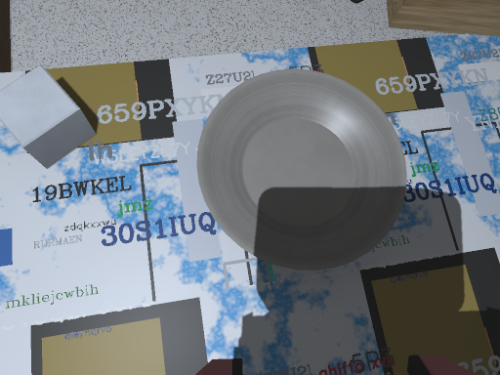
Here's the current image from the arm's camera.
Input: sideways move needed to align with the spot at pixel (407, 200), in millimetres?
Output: right: 112 millimetres
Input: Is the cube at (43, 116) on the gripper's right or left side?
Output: left
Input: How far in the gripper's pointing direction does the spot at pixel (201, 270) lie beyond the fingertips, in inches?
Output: 7.4 inches
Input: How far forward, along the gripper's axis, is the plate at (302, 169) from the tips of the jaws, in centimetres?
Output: 22.9 centimetres
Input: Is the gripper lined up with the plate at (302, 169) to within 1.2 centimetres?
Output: no
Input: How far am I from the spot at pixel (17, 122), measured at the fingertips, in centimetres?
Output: 25.1 centimetres
